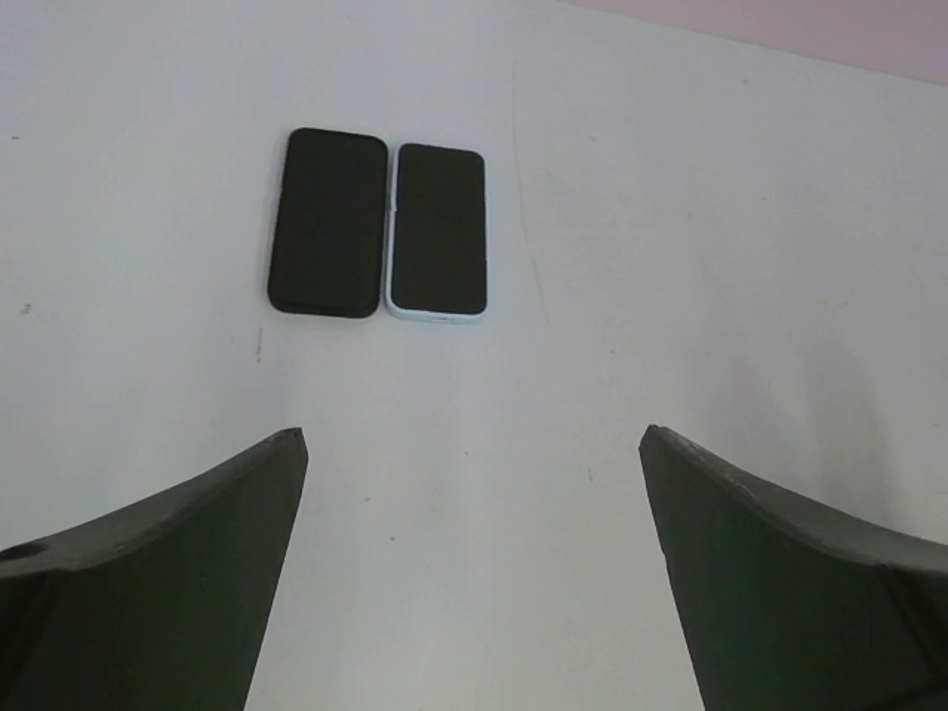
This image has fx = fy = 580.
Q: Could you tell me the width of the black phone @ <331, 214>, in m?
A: To fit around the black phone @ <331, 214>, the fingers should spread 0.074 meters.
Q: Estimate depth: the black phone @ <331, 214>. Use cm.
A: The black phone @ <331, 214> appears at a camera distance of 41.7 centimeters.
